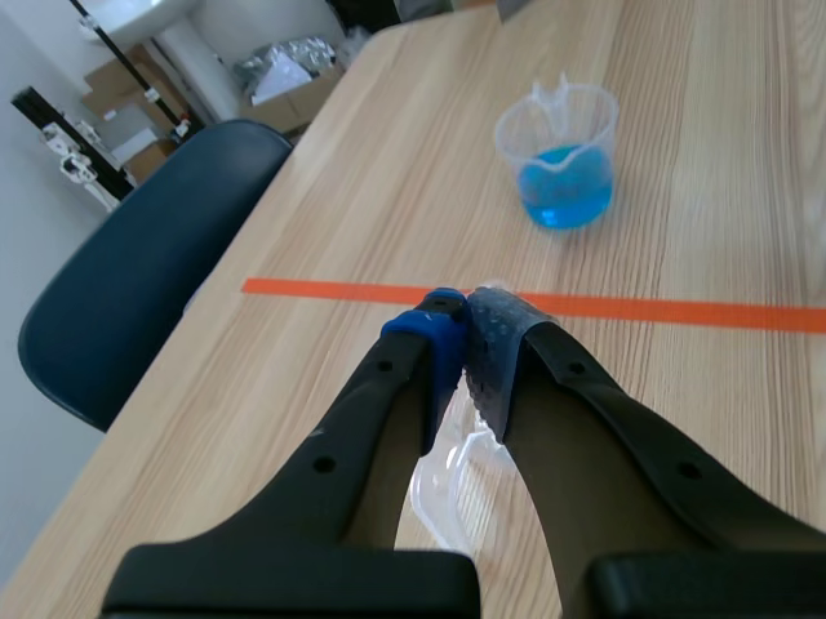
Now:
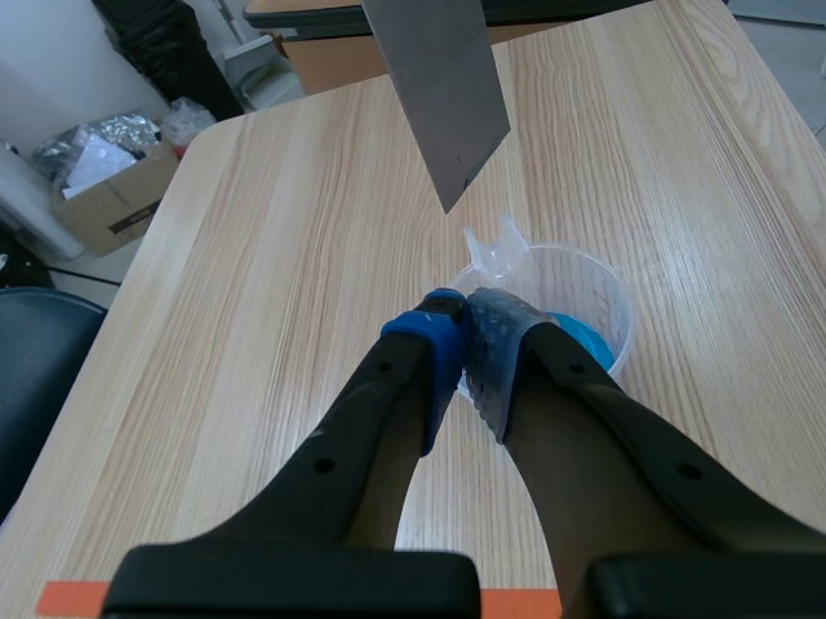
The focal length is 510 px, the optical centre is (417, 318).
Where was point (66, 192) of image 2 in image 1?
[253, 99]
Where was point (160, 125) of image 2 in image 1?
[336, 50]
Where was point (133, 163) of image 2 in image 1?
[309, 80]
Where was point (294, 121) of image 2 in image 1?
[446, 31]
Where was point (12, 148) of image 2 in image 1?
[218, 58]
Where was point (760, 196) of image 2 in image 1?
[774, 96]
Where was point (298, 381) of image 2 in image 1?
[411, 191]
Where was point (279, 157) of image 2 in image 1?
[429, 56]
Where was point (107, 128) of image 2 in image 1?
[293, 48]
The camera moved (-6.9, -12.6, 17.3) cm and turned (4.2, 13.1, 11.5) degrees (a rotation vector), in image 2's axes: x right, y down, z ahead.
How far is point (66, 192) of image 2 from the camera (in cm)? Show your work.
Match in image 1: (253, 99)
Lens distortion: small
Corrected for the turn = (253, 99) rotated by (-4.2, -13.1, -11.5) degrees = (77, 171)
Shift in y = 171 - 192 = -21 px
Pixels from centre = 171 - 318 = -147 px
Depth = (focal length * move down - pixels from centre * move ahead) / shift = (510 * (-12.6) - (-147) * 17.3) / (-21) = (-6426 - (-2543.1)) / (-21) = -3882.9 / (-21) = 184.9 cm
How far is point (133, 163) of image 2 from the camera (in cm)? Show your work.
Match in image 1: (309, 80)
Lens distortion: small
Corrected for the turn = (309, 80) rotated by (-4.2, -13.1, -11.5) degrees = (139, 145)
Shift in y = 145 - 163 = -18 px
Pixels from centre = 145 - 318 = -173 px
Depth = (focal length * move down - pixels from centre * move ahead) / shift = (510 * (-12.6) - (-173) * 17.3) / (-18) = (-6426 - (-2992.9)) / (-18) = -3433.1 / (-18) = 190.7 cm
